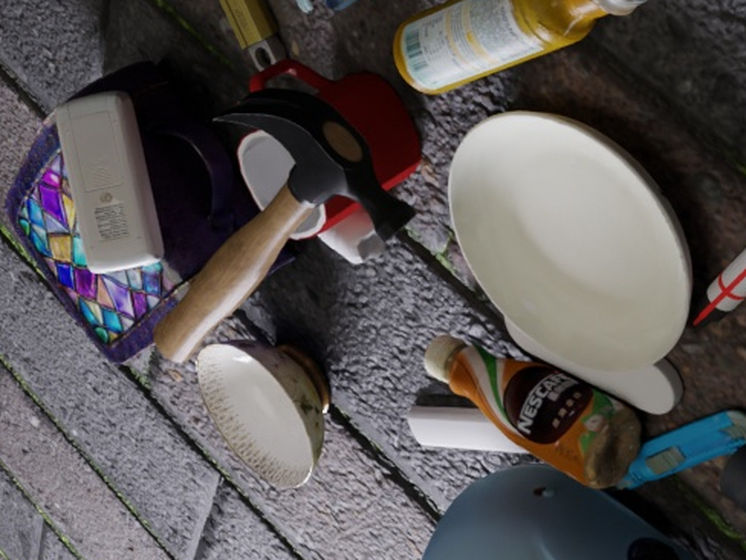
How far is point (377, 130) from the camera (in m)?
0.935
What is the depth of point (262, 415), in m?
1.185
